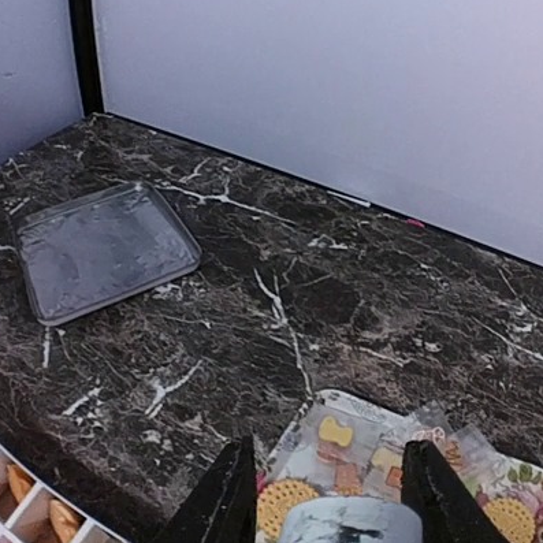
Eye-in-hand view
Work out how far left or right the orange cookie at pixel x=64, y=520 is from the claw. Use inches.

Left: 6.5 in

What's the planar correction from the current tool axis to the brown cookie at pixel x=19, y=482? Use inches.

Left: 8.1 in, down: 6.6 in

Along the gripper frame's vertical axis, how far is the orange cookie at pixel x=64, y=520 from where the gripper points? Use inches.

Down: 6.9 in

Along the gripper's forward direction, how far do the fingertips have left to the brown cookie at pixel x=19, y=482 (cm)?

Around 7.3 cm

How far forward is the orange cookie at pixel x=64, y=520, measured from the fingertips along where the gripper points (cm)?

Around 5.6 cm

